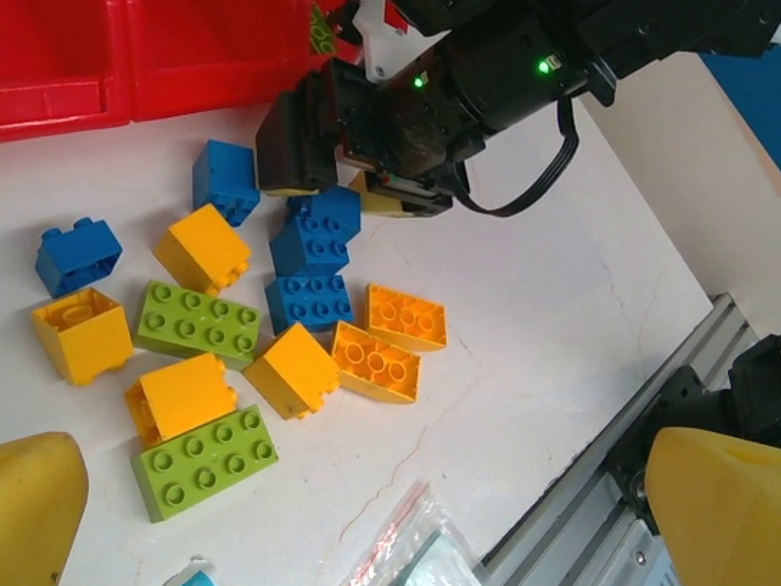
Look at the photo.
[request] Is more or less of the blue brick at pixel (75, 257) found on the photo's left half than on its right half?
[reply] more
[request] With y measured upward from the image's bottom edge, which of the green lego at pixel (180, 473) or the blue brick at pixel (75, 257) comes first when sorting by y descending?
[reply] the blue brick
